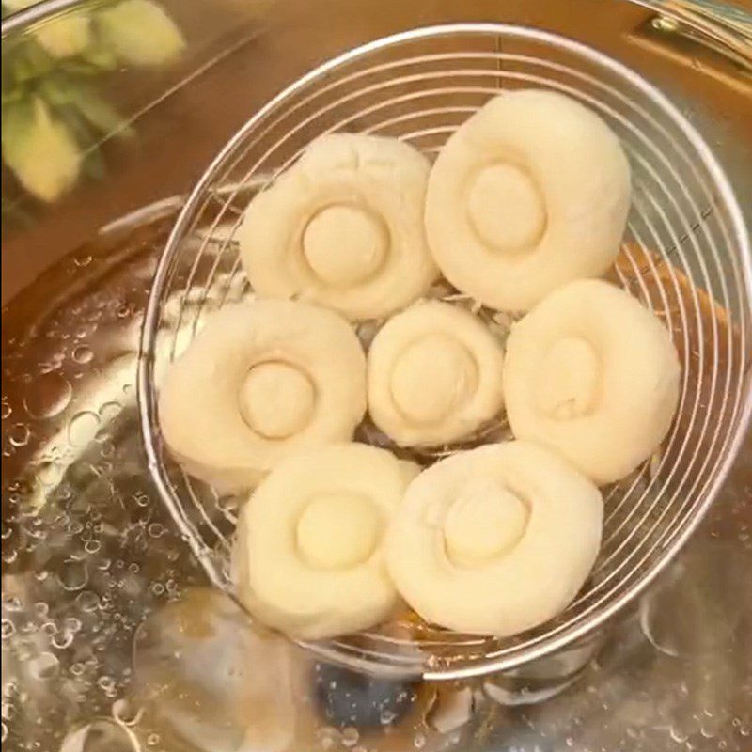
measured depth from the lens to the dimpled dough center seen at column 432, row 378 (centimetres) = 44
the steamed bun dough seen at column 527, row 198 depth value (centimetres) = 43
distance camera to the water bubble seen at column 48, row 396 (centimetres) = 46
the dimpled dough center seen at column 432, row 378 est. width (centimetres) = 2
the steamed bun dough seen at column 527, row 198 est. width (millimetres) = 51
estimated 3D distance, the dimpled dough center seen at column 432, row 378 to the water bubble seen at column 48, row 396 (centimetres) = 10
